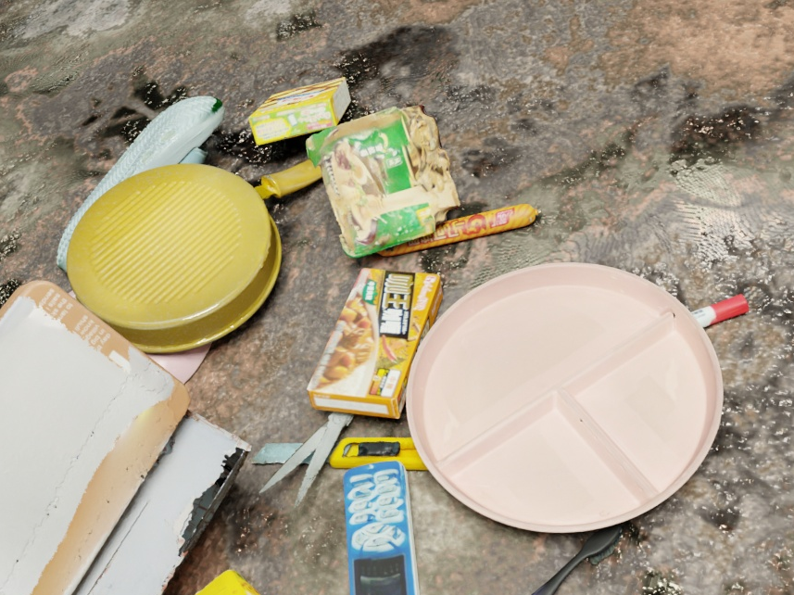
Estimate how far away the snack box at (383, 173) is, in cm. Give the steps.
Opposite edges: (363, 117), (409, 241)
Actual span ≈ 12.4 cm
Apparent span = √((409 - 363)² + (241 - 117)²) = 132 px
Focal length ≈ 850 px
Depth = focal length × actual span / apparent span = 850 × 12.4 / 132 = 79.8 cm
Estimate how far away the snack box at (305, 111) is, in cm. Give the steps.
Opposite edges: (249, 123), (350, 99)
Actual span ≈ 11.2 cm
Apparent span = √((350 - 249)² + (123 - 99)²) = 104 px
Depth = focal length × actual span / apparent span = 850 × 11.2 / 104 = 91.5 cm
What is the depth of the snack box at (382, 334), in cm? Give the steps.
Opposite edges: (400, 272), (349, 413)
Actual span ≈ 12.7 cm
Apparent span = √((400 - 349)² + (413 - 272)²) = 150 px
Depth = focal length × actual span / apparent span = 850 × 12.7 / 150 = 72.0 cm
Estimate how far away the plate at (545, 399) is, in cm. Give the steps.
Opposite edges: (407, 397), (722, 397)
Actual span ≈ 23.7 cm
Apparent span = 722 - 407 = 315 px
Depth = focal length × actual span / apparent span = 850 × 23.7 / 315 = 64.0 cm
